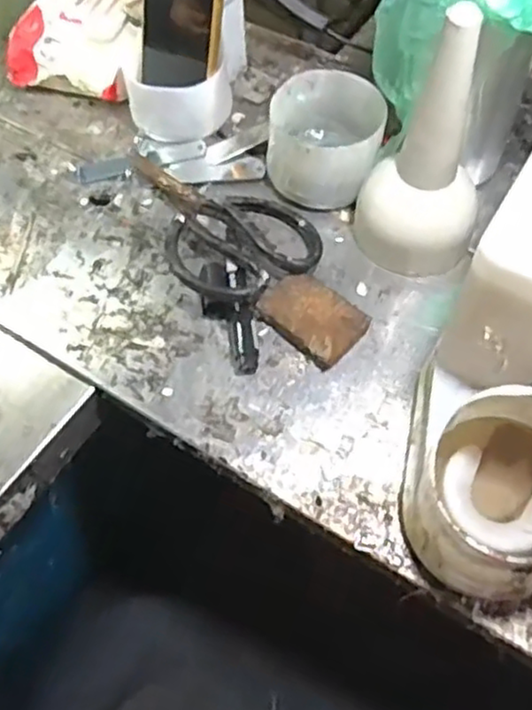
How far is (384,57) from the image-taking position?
1.637 ft

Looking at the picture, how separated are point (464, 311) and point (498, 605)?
16.8 centimetres

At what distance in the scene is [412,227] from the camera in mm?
484

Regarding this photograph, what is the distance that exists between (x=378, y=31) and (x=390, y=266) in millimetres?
170

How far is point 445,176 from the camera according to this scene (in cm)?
46.0

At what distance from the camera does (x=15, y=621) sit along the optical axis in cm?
66.5

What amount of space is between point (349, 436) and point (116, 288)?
0.202m

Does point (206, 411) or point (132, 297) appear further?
point (132, 297)

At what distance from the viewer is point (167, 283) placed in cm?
51.0

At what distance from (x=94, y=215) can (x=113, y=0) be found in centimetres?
22.9

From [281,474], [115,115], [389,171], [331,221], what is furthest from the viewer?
[115,115]

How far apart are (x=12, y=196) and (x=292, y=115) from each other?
23.9 cm

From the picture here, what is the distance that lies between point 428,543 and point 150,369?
21.2 centimetres

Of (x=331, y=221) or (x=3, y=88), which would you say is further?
(x=3, y=88)

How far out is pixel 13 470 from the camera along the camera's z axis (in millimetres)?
450

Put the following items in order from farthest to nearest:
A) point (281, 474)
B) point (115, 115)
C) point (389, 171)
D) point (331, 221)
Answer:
point (115, 115), point (331, 221), point (389, 171), point (281, 474)

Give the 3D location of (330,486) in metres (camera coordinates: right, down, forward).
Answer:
(0.040, 0.081, 0.433)

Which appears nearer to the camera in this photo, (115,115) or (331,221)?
(331,221)

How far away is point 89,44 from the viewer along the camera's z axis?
60.0 centimetres

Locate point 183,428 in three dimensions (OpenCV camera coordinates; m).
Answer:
(-0.053, 0.048, 0.454)

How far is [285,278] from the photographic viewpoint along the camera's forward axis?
1.626ft

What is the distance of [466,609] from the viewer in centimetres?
39.6

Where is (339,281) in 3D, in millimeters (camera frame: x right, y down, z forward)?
(55, -55, 507)
